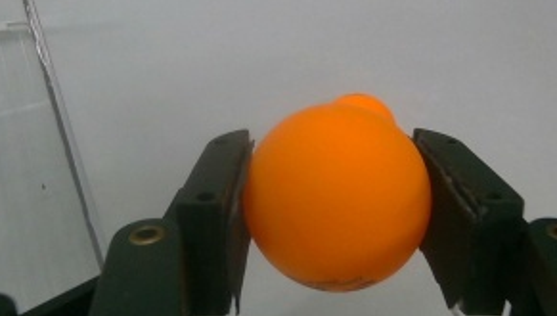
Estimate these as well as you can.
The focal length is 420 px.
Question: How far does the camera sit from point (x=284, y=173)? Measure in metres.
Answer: 0.071

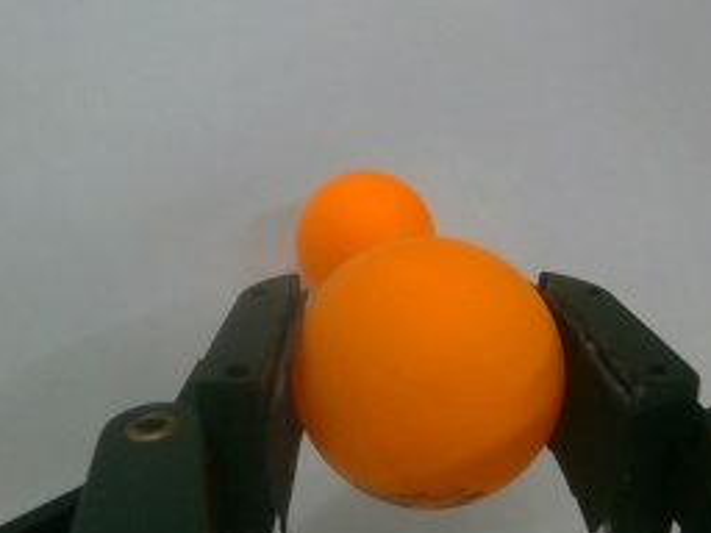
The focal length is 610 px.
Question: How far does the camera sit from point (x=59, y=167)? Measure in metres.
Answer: 0.196

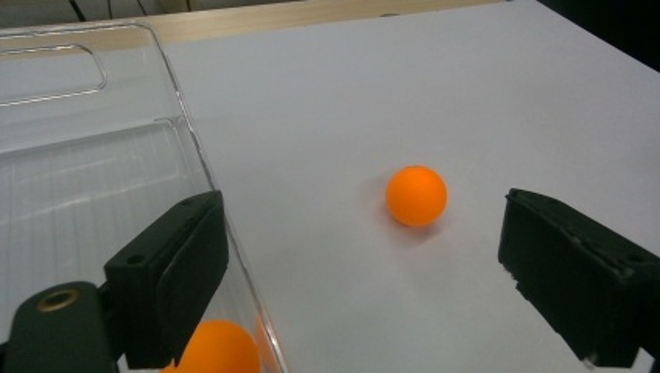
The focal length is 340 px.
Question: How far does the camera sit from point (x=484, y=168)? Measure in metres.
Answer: 0.280

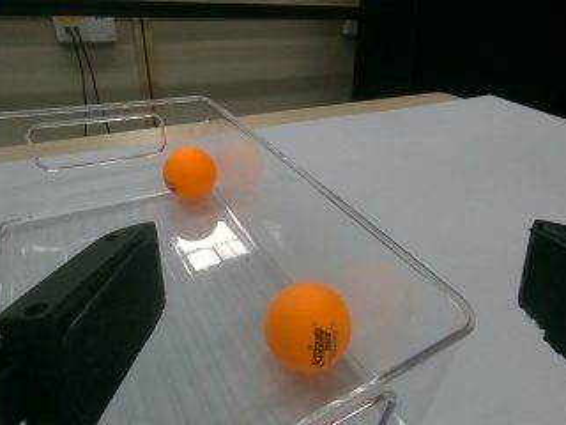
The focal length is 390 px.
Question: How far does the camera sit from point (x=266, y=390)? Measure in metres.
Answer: 0.180

